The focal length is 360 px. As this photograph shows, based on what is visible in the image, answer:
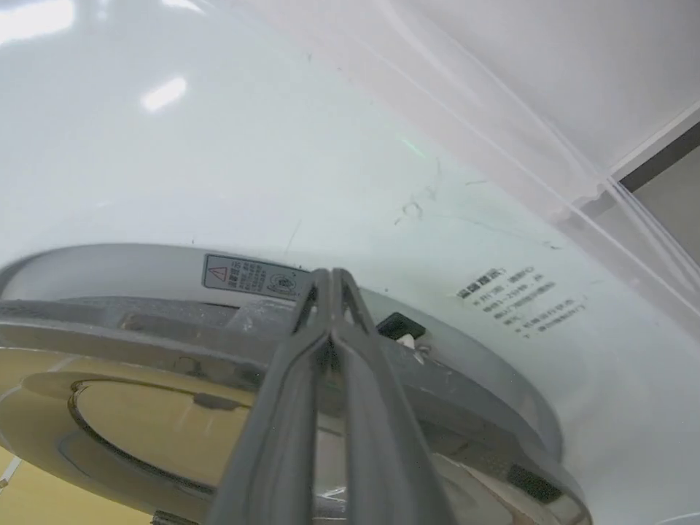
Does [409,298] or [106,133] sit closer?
[106,133]

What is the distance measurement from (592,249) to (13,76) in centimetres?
20.4

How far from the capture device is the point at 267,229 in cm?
13.5

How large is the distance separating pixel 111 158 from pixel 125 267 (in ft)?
0.169

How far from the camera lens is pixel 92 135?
11.6 cm

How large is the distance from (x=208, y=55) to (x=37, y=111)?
0.231 ft

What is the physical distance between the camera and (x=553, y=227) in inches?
4.81

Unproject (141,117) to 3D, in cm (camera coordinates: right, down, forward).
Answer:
(-6.7, -4.7, 10.9)

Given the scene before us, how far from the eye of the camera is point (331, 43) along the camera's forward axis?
9.5cm

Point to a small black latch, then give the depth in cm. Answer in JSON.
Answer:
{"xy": [394, 326], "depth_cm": 15.8}

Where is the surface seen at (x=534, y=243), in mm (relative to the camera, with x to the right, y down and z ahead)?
(63, -7, 127)

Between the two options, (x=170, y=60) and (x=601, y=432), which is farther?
(x=601, y=432)

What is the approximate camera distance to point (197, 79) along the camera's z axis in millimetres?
100

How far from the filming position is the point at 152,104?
0.106 meters

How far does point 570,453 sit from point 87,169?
1.013 ft

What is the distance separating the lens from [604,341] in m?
0.158

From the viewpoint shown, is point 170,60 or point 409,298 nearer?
point 170,60

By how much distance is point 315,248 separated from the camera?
0.139 m
